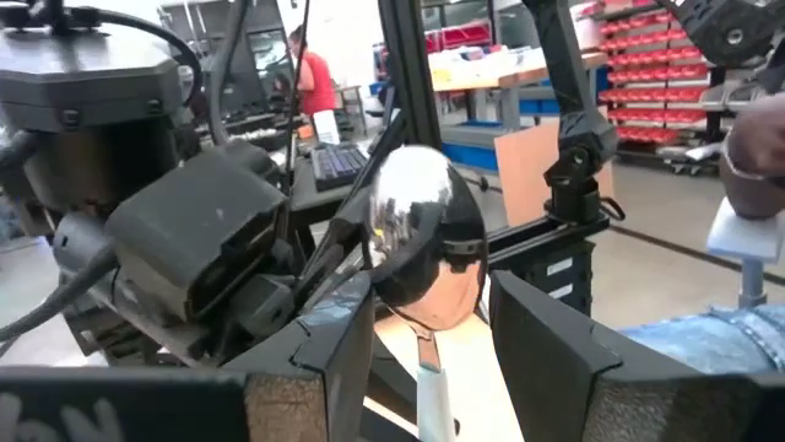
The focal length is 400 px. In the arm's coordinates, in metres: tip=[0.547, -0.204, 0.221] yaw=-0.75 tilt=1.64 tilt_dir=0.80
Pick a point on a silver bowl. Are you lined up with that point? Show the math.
Silver bowl: pixel (422, 227)
Spot straight below the gripper: (432, 293)
Error right in the image ≈ 0.001 m
Error up in the image ≈ -0.005 m (measured parallel to the ground, though from here the point appears above the landing spot)
Image right, in the arm's axes = (cos(yaw), sin(yaw)) = (cos(-0.75), sin(-0.75)) = (0.732, -0.682)
Image up, in the arm's axes = (-sin(yaw), cos(yaw)) = (0.682, 0.732)
Move = error right * image right + error up * image up = 0.001 * (0.732, -0.682) + (-0.005) * (0.682, 0.732) = (-0.003, -0.004) m
Target = tip + move = (0.547, -0.204) + (-0.003, -0.004) = (0.544, -0.208) m
Distance to move = sqrt((-0.003)^2 + (-0.004)^2) = 0.005 m
Lined up (within 0.02 m)? 0.005 < 0.02, so yes
